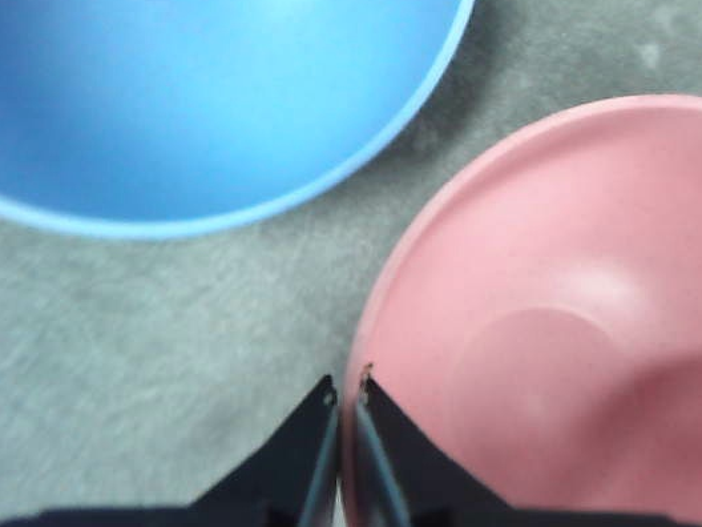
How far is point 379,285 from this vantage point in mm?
123

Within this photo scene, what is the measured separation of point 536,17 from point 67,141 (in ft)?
0.518

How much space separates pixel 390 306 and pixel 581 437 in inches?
3.19

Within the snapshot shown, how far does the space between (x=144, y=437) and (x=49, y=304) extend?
0.162 feet

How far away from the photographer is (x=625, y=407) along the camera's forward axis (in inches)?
7.02

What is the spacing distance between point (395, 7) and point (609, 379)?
12.4 centimetres

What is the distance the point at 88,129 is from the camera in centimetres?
15.1

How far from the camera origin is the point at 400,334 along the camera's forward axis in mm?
151

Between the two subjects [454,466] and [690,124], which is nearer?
[454,466]

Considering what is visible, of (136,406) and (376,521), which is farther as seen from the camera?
(136,406)

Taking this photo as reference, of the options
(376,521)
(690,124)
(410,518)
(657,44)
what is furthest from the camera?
(657,44)

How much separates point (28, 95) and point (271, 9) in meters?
0.076

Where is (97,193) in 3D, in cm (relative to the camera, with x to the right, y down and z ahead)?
(-5.3, -1.5, 12.5)

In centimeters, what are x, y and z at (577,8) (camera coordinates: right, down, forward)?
(7.9, -8.9, 21.3)

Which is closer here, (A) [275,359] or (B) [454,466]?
(B) [454,466]

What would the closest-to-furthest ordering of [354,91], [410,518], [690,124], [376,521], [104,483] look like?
[410,518] < [376,521] < [690,124] < [354,91] < [104,483]

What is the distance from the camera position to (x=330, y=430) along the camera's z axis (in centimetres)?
10.4

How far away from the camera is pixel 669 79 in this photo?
0.216 metres

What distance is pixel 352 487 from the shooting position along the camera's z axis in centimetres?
11.6

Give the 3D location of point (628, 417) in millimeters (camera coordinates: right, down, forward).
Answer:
(82, 45, 177)

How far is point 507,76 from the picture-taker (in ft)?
0.680

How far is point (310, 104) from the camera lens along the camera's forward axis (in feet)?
0.545

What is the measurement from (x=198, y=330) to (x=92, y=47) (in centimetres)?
8.8
